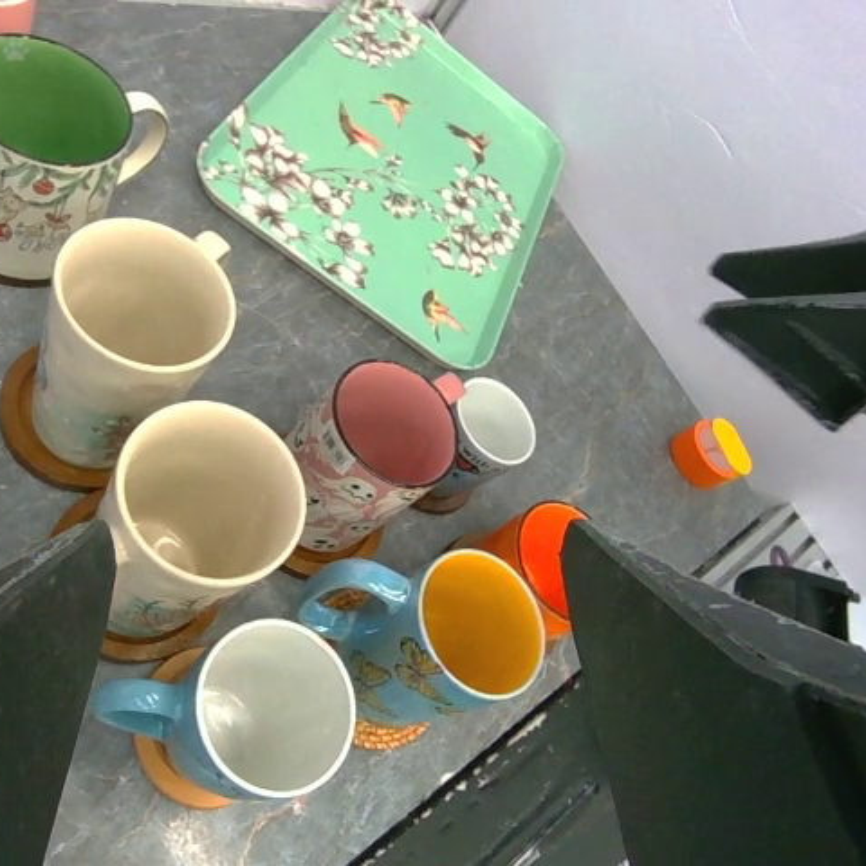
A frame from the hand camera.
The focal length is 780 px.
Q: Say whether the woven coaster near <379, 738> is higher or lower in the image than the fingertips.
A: Lower
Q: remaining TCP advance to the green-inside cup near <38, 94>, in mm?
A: 390 millimeters
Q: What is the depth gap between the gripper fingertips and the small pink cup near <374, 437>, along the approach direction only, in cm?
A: 20.8 centimeters
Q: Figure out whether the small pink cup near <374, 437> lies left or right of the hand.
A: Right
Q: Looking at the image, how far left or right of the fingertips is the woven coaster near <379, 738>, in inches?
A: Right by 0.9 inches
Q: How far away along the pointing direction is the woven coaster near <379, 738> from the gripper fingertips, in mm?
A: 87 millimeters
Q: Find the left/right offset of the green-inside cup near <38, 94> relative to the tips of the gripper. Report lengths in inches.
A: Left by 7.4 inches
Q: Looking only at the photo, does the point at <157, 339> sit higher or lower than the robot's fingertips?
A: Higher
